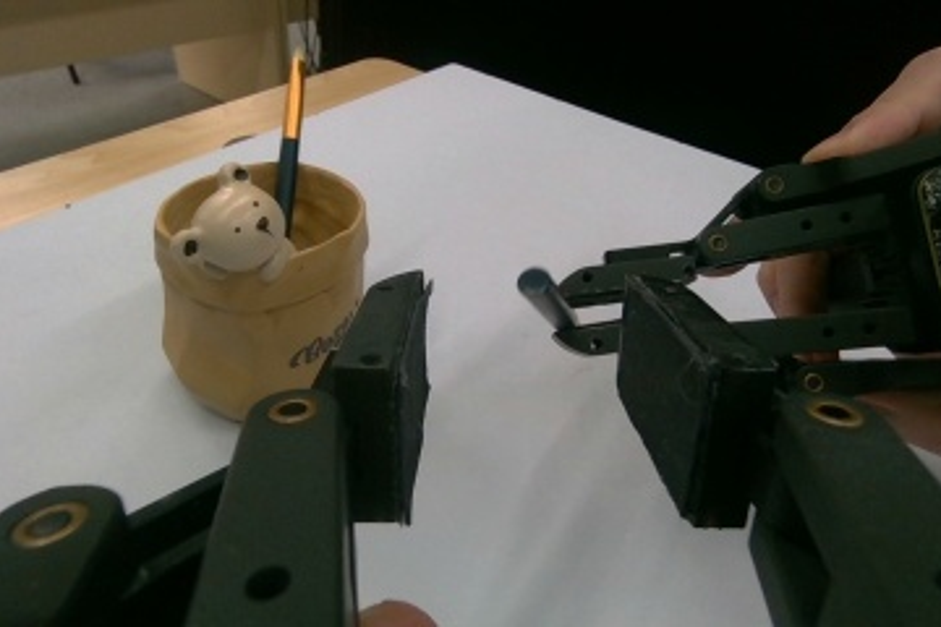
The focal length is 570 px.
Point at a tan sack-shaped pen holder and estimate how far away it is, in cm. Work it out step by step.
Position in the image: (257, 320)
Edges: (164, 302), (362, 284)
Size in pixels = sqrt((362 - 164)^2 + (302 - 284)^2) = 199 px
Physical size ≈ 7.3 cm
Distance from the camera = focal length * physical size / size in pixels = 570 * 7.3 / 199 = 20.9 cm
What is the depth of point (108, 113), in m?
1.847
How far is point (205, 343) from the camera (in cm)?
20.7
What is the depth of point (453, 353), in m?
0.276
